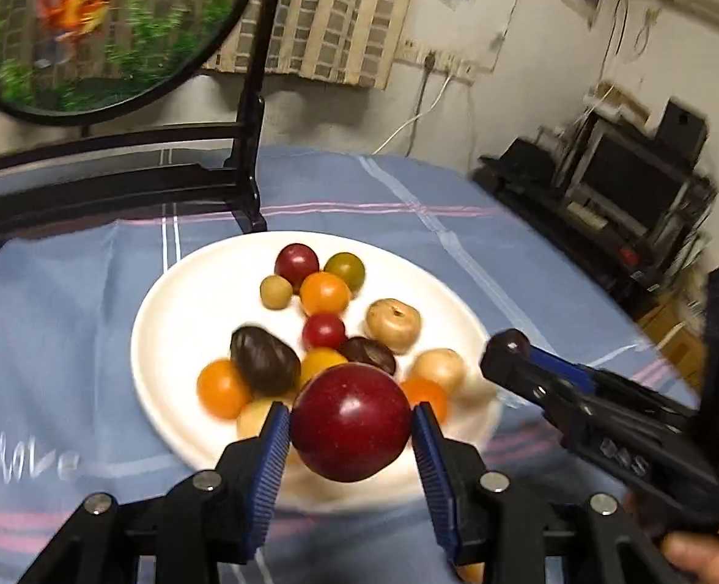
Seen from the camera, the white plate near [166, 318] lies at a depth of 236 millimeters.
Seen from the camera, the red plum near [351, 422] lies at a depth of 103 millimeters.
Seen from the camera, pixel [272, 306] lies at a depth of 291 millimeters.
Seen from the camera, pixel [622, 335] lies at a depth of 398 millimeters.
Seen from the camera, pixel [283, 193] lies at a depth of 453 millimeters.
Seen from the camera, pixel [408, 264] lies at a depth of 347 millimeters.
